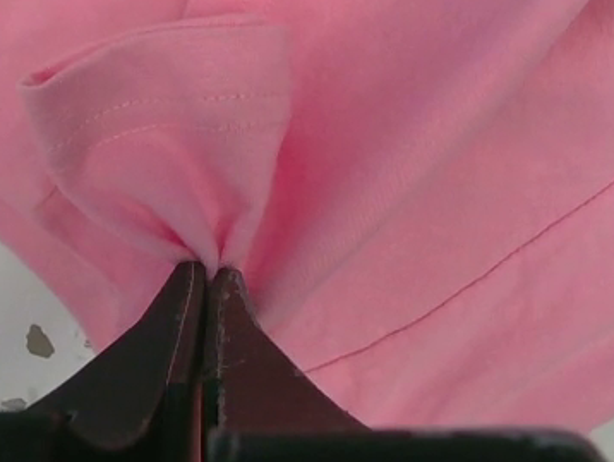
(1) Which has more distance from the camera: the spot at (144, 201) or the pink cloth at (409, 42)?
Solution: The pink cloth at (409, 42).
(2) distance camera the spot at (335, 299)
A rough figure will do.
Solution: Around 22 centimeters.
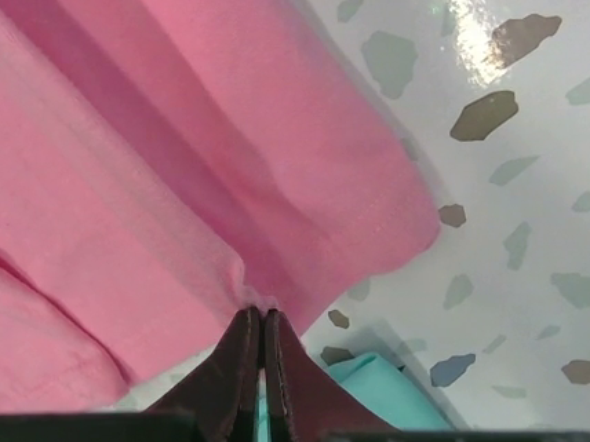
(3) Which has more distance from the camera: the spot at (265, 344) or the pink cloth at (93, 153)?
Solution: The pink cloth at (93, 153).
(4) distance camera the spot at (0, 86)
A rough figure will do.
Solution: Around 17 centimeters.
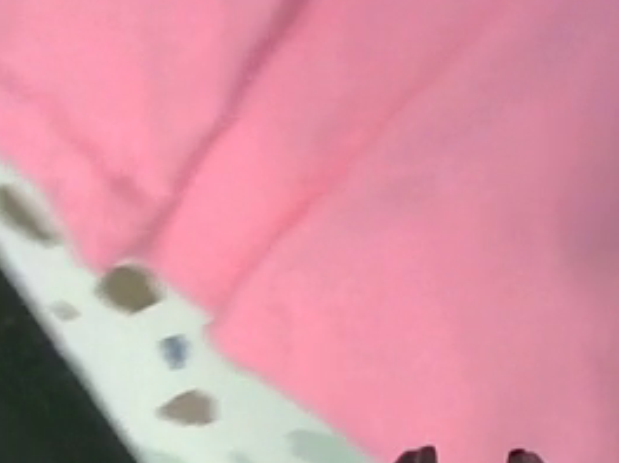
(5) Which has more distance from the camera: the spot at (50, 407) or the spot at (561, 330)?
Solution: The spot at (50, 407).
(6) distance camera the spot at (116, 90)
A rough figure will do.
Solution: Around 21 centimeters.
